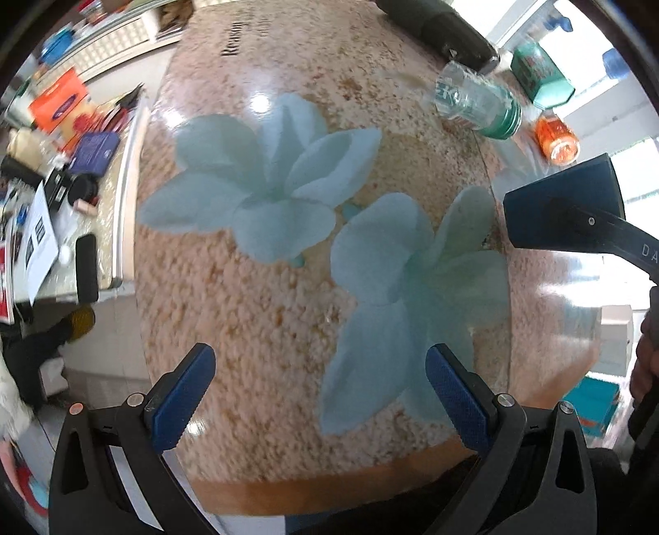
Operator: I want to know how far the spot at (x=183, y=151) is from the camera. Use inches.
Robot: 6.5 in
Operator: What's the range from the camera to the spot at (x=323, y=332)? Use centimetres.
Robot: 17.3 cm
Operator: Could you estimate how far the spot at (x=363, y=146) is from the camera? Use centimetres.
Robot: 18.7 cm
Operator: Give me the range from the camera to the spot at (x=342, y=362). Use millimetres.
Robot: 174 mm
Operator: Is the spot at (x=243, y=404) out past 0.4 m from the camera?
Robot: no
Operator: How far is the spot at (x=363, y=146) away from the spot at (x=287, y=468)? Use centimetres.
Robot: 27.4 cm
